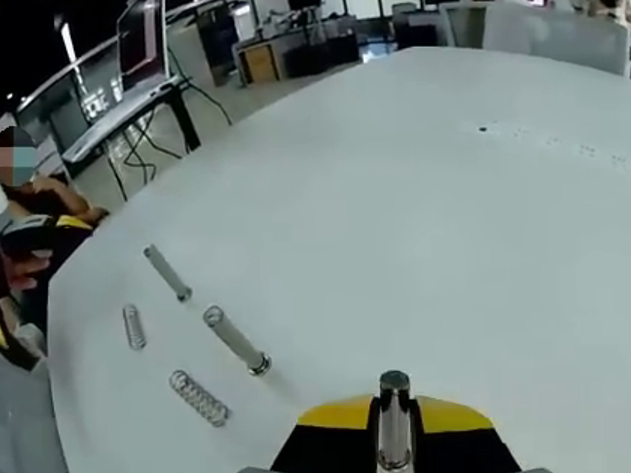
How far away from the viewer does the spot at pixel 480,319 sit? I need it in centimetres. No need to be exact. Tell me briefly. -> The camera sees the spot at pixel 480,319 at a depth of 18 cm.
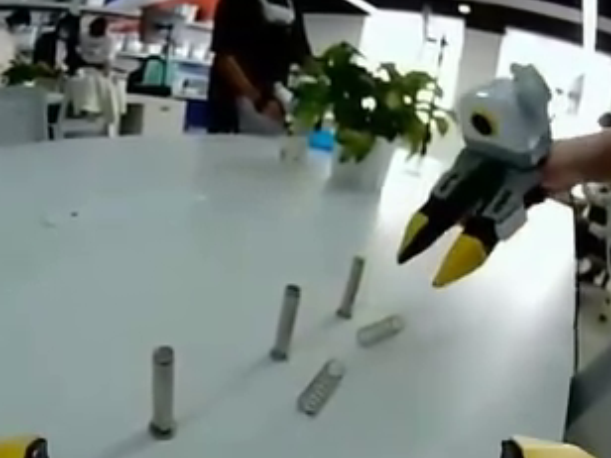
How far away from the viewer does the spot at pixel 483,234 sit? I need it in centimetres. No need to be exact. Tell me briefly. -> The camera sees the spot at pixel 483,234 at a depth of 31 cm.
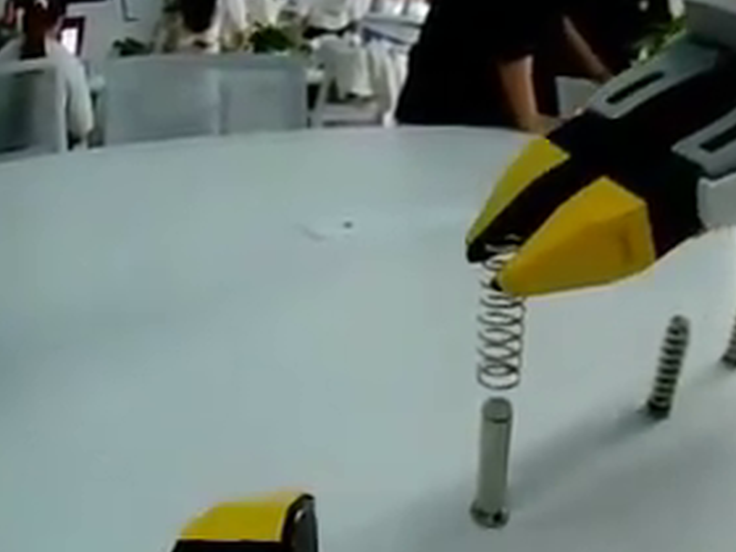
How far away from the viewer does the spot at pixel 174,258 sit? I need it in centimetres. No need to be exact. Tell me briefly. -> The camera sees the spot at pixel 174,258 at a depth of 48 cm.
